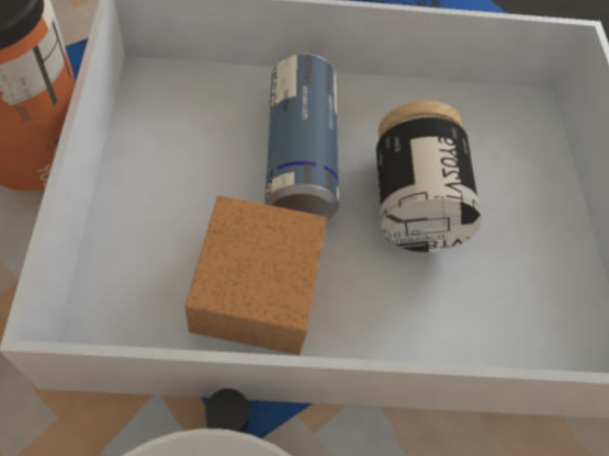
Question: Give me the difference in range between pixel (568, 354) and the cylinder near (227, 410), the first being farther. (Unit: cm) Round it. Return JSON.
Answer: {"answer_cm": 7}

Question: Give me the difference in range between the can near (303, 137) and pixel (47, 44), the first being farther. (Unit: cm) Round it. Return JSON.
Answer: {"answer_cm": 7}

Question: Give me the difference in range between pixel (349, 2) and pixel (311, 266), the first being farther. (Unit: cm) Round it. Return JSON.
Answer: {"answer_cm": 9}

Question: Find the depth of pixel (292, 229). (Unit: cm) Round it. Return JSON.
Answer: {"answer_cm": 39}

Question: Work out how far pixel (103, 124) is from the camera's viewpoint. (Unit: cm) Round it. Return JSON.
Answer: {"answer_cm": 45}

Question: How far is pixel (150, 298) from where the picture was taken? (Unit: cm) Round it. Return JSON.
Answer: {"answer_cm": 40}

